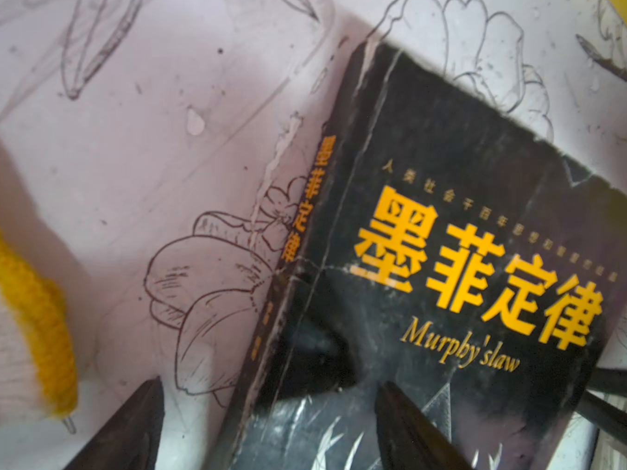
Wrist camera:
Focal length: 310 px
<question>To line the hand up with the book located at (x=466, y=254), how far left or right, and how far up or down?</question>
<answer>I'd say 68 mm right and 32 mm up.</answer>
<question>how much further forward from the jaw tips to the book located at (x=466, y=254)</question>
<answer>Roughly 27 mm.</answer>
